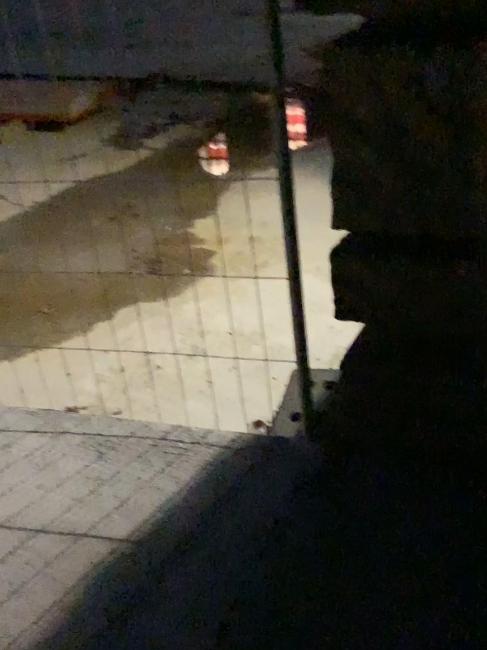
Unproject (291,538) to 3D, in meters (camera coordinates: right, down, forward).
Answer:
(0.12, 0.55, 2.04)

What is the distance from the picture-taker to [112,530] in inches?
84.9

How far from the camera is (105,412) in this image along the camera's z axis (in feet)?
10.2

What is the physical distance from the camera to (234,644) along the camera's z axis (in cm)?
175

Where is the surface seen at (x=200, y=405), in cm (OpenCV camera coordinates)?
(-17, 32, 322)

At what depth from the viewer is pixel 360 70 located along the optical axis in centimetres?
189

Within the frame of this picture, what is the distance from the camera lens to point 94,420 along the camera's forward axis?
2.71 meters

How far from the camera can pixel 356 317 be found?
87.1 inches

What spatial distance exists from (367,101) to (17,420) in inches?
62.3

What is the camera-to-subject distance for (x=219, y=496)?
2.22m

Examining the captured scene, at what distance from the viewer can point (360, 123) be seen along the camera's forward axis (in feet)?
6.35

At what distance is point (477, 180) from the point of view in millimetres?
1846

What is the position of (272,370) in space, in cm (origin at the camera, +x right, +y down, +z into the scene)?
(13, 20, 347)
